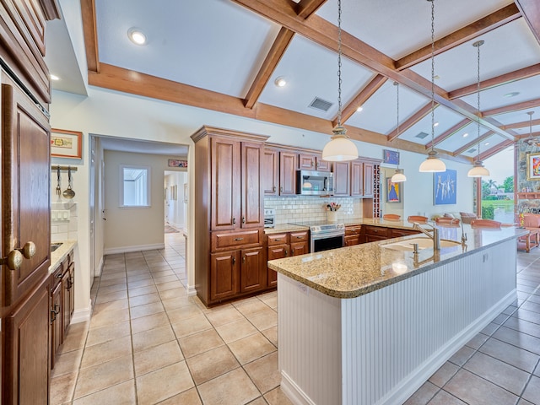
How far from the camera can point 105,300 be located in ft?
10.8

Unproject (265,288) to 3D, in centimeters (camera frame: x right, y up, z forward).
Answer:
(-7, -124, 353)

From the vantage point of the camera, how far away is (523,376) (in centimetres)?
190

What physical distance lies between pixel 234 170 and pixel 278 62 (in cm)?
151

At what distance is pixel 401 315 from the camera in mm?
1653

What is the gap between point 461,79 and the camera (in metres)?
4.46

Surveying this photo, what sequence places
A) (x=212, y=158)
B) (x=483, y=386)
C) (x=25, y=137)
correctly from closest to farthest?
(x=25, y=137)
(x=483, y=386)
(x=212, y=158)

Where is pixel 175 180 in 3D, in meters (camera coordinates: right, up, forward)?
(-3.98, 0.90, 10.27)

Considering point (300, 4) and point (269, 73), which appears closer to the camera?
point (300, 4)

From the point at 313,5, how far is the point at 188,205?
2.87 metres

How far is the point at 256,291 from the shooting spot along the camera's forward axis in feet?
11.3

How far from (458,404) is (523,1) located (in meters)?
3.65

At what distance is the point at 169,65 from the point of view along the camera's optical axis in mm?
3105

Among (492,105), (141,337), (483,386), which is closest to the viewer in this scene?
(483,386)

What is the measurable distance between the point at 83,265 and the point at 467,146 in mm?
10625

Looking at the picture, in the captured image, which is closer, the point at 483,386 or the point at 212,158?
the point at 483,386

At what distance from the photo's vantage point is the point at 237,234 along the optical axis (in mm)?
3266

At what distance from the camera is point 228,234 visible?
10.4 ft

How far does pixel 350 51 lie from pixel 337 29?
34cm

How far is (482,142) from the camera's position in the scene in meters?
8.30

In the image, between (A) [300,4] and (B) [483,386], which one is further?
(A) [300,4]

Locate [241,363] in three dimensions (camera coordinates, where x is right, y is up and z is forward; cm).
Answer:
(-24, -138, 210)

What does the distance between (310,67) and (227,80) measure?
1242 millimetres
